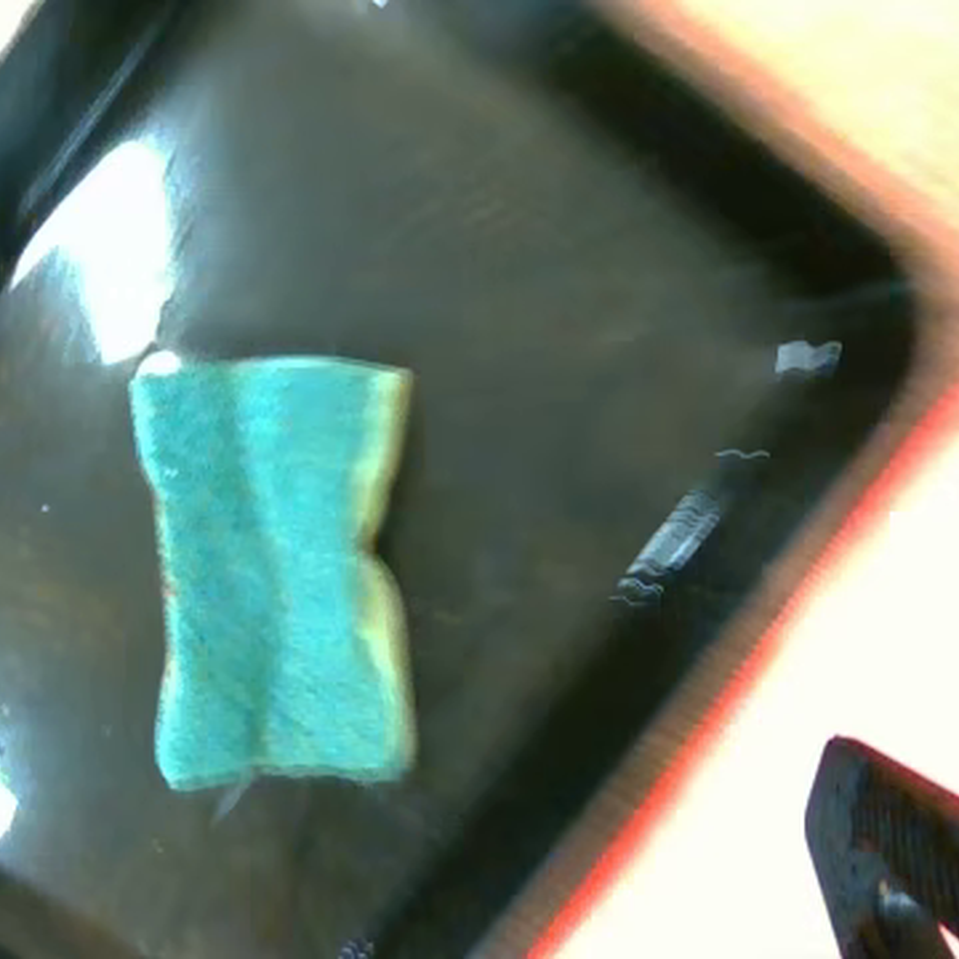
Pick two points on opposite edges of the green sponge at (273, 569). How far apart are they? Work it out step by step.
True size ≈ 5.0 cm
Opposite edges: (163, 571), (384, 568)
Size in the image = √((384 - 163)² + (571 - 568)²) = 221 px
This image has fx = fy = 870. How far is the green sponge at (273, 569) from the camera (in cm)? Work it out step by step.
Depth = focal length · true size / size in the image = 870 · 5.0 / 221 = 19.7 cm
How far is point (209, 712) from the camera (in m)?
0.195
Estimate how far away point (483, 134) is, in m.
0.198
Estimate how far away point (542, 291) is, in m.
0.202
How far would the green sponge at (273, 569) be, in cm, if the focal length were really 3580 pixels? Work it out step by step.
Depth = focal length · true size / size in the image = 3580 · 5.0 / 221 = 81.0 cm
